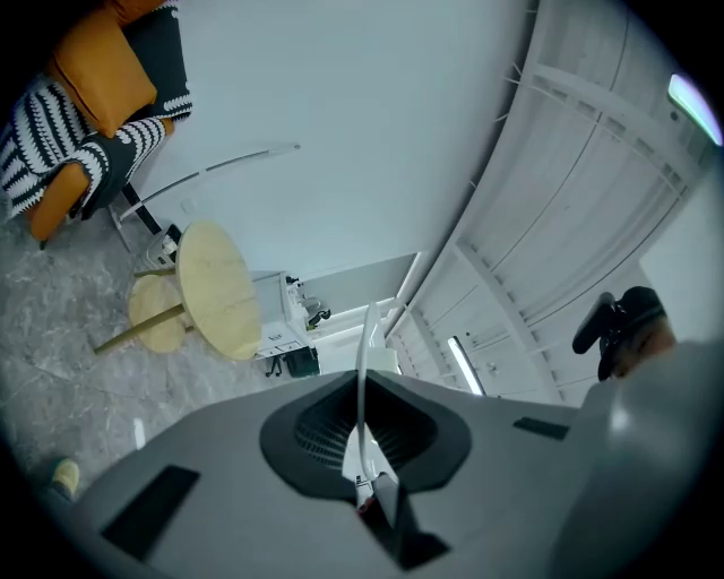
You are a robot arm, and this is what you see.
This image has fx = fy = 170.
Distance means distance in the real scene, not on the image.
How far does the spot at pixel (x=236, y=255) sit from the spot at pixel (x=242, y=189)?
Estimated: 430 millimeters.

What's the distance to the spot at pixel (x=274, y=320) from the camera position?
Maybe 1233 millimeters.

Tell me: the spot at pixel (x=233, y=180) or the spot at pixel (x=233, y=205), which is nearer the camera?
It looks like the spot at pixel (x=233, y=180) is nearer.

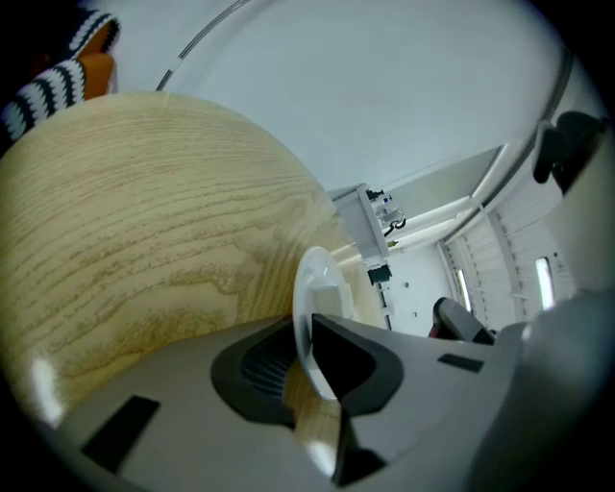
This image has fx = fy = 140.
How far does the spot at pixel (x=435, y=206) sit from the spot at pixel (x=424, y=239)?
Estimated: 1673 millimeters.

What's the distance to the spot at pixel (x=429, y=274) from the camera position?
Maybe 3548 millimeters.

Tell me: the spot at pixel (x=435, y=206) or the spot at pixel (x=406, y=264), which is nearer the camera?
It looks like the spot at pixel (x=435, y=206) is nearer.

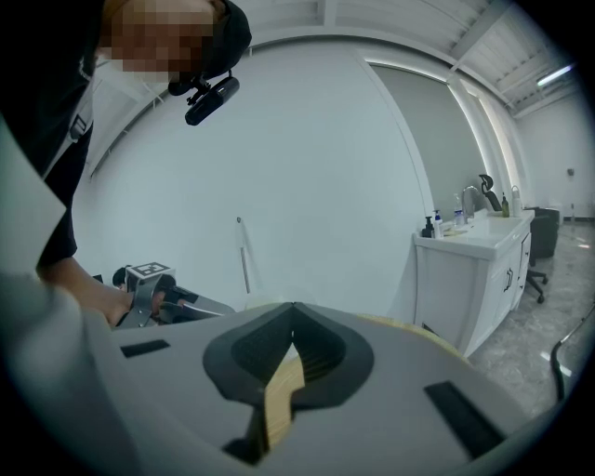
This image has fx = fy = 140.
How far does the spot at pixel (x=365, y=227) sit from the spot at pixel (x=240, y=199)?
Estimated: 728 millimeters.

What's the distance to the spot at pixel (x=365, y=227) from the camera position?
Maybe 736 millimeters.

